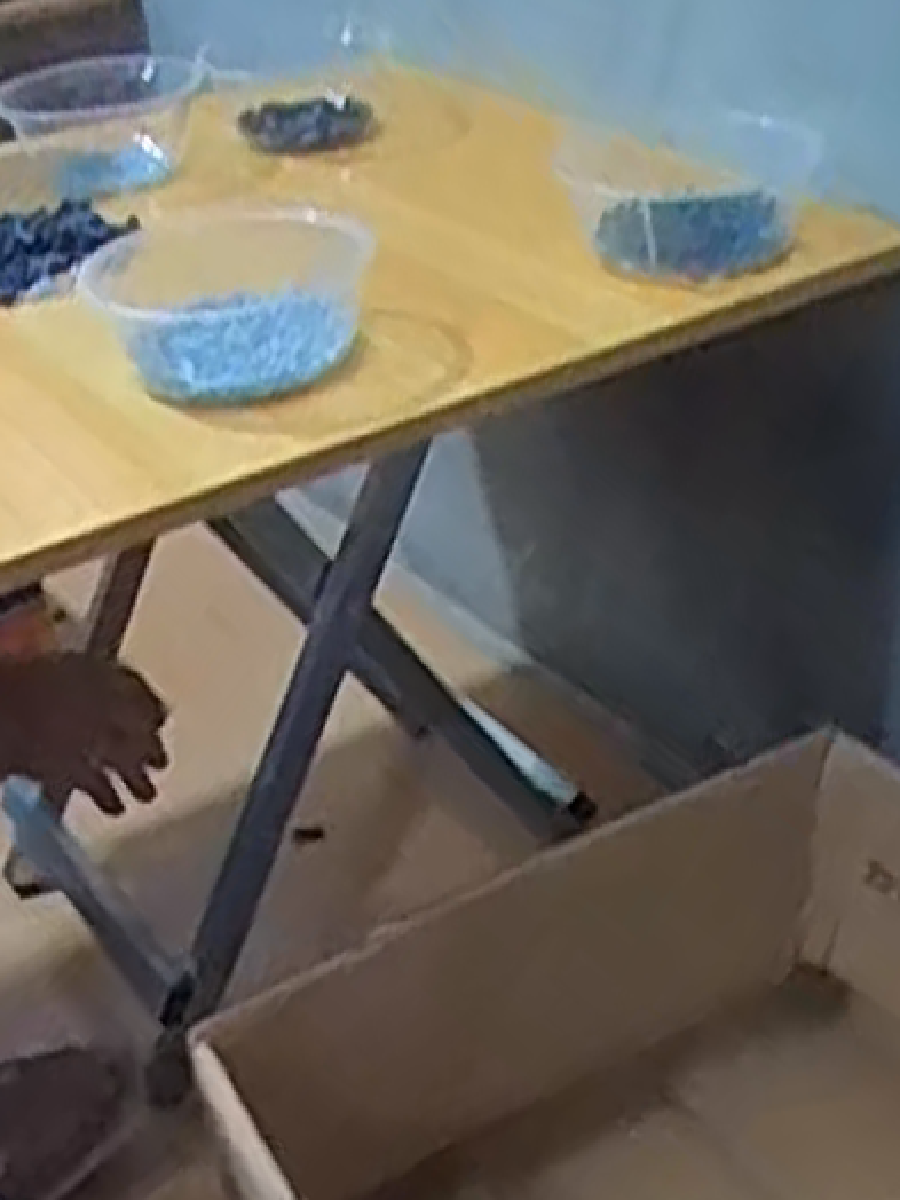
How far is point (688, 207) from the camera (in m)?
0.929
